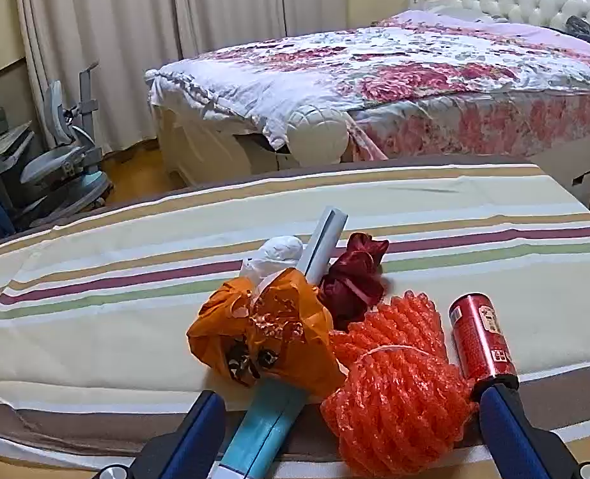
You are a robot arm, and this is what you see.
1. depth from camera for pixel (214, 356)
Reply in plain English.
I'd estimate 0.181 metres.
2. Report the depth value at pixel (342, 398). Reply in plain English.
Approximately 0.115 metres.
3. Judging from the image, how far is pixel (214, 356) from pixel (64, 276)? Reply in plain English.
They're about 0.210 metres apart.
